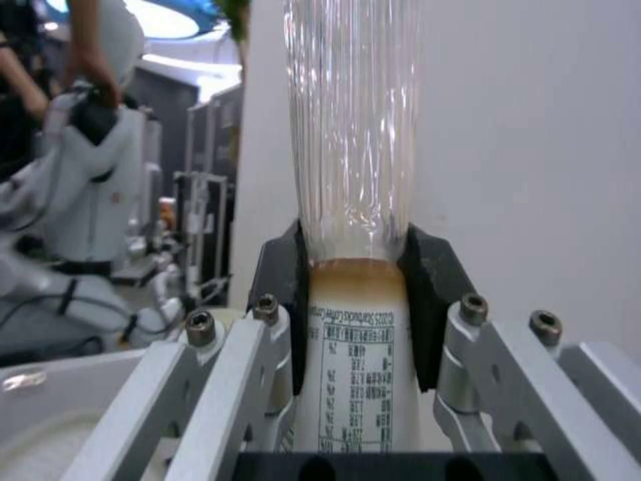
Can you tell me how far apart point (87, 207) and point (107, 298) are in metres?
0.227

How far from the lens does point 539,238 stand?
706mm

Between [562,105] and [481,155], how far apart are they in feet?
0.585

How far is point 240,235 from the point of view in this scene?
1845mm

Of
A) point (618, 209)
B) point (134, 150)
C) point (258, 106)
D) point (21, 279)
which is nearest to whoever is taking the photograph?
point (618, 209)

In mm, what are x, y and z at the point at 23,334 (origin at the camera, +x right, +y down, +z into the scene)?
(-767, 181, 825)

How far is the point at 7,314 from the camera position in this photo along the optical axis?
0.790 meters

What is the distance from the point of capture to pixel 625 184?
60.2cm

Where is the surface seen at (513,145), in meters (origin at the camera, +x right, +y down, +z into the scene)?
(0.449, -0.167, 0.757)

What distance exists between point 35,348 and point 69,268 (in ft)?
0.563

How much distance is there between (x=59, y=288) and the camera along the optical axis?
782 millimetres

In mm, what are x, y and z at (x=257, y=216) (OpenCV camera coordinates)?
(-339, -94, 1716)

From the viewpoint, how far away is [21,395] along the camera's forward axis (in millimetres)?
511

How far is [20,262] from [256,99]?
1.170 m

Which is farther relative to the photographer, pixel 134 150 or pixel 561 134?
pixel 134 150

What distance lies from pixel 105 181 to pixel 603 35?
122.3 cm

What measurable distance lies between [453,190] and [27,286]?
41.71 inches

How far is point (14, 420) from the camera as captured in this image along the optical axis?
50.9 centimetres

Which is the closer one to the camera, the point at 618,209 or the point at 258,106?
the point at 618,209

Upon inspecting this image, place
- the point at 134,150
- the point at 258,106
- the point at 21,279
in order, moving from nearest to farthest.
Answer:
the point at 21,279
the point at 134,150
the point at 258,106

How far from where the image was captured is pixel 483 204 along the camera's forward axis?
806 mm

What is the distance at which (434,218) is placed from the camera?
90.9 centimetres

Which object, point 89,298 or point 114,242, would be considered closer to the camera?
point 89,298
